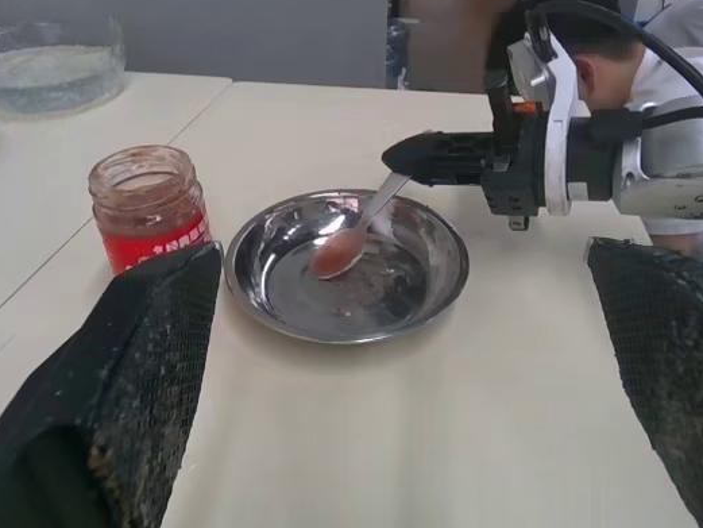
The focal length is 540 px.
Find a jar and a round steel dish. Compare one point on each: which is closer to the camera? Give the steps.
Jar: pixel (147, 192), depth ~ 26.8 cm
Round steel dish: pixel (410, 273), depth ~ 32.4 cm
Compare the depths: 26.8 < 32.4
Closer to the camera: jar
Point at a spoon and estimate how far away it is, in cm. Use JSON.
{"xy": [342, 250], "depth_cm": 33.5}
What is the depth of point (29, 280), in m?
0.331
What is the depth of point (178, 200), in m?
0.279
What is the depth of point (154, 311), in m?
0.070
